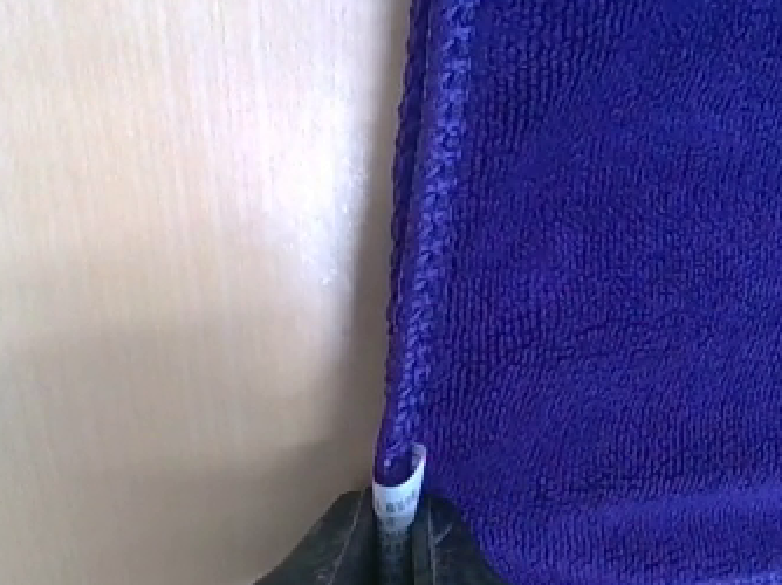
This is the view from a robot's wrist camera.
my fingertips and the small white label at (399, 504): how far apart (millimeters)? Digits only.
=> 12
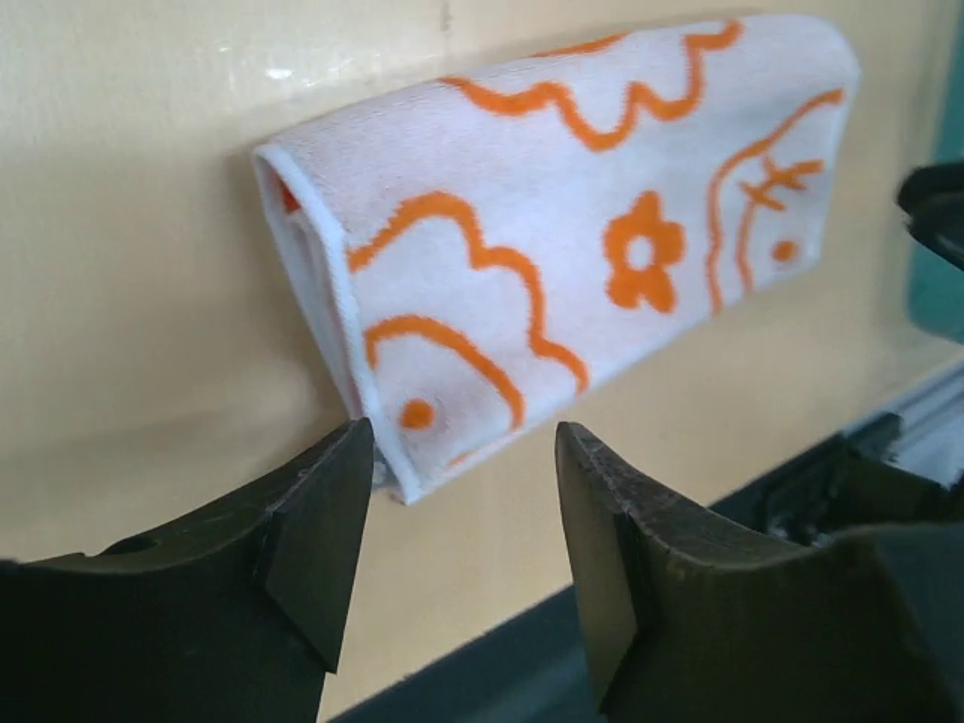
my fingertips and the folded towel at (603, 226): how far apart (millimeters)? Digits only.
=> 109
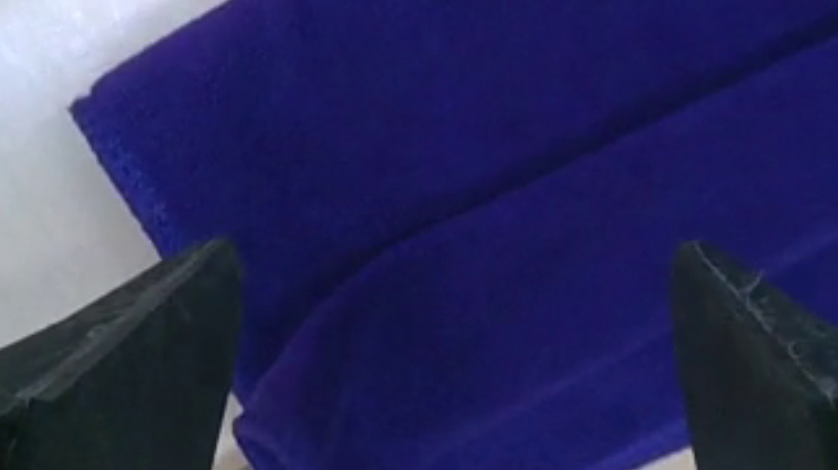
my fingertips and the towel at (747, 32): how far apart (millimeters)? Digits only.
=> 106
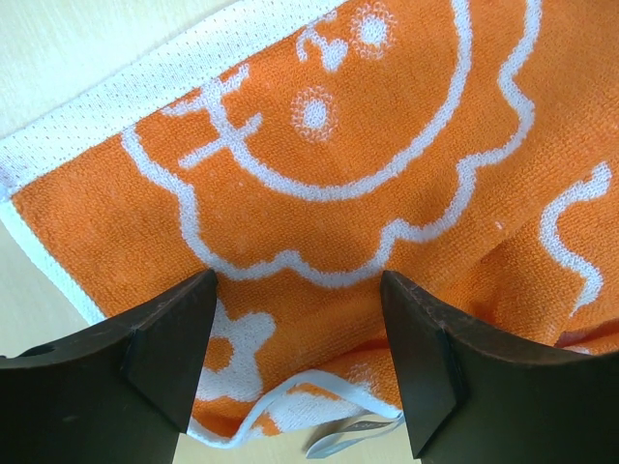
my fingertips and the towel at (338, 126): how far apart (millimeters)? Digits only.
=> 60
